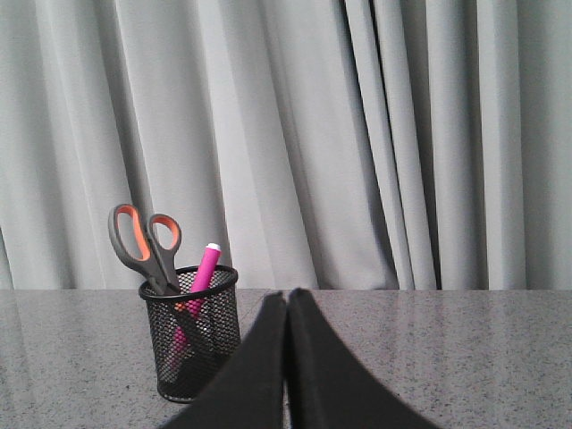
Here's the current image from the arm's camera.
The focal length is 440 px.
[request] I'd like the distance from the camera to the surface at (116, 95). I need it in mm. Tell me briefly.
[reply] From the lens, the surface at (116, 95) is about 708 millimeters away.
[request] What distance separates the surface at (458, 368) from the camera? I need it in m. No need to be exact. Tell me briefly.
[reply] The estimated depth of the surface at (458, 368) from the camera is 0.39 meters.
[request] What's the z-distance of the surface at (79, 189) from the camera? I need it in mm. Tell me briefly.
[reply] The surface at (79, 189) is at a depth of 764 millimeters.
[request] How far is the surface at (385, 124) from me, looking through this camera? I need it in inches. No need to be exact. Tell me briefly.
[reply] The surface at (385, 124) has a depth from the camera of 23 inches.
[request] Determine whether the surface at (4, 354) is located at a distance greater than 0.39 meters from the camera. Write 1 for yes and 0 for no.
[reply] 1
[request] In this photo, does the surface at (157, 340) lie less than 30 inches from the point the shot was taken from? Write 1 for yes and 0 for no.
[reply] 1
